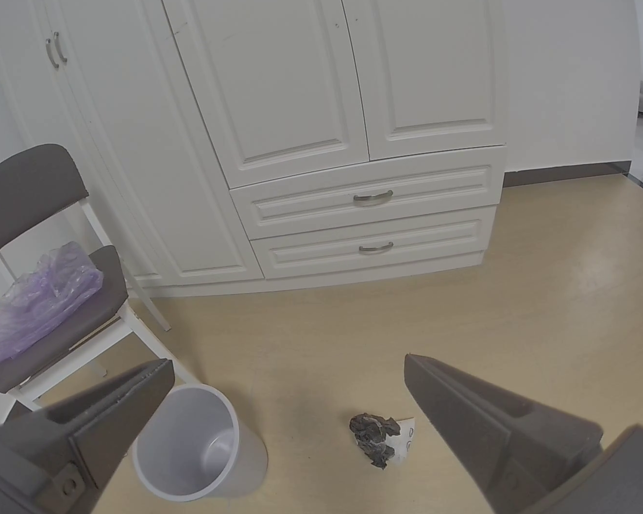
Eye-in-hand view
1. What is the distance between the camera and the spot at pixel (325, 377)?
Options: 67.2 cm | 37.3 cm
67.2 cm
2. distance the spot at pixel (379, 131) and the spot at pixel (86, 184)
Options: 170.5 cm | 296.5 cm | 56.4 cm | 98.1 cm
98.1 cm
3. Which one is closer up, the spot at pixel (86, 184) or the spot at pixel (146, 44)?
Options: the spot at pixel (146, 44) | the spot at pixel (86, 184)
the spot at pixel (146, 44)
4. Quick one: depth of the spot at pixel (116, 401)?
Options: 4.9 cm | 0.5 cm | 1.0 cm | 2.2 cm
4.9 cm
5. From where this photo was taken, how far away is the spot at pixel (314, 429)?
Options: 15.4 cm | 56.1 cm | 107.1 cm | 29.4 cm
56.1 cm
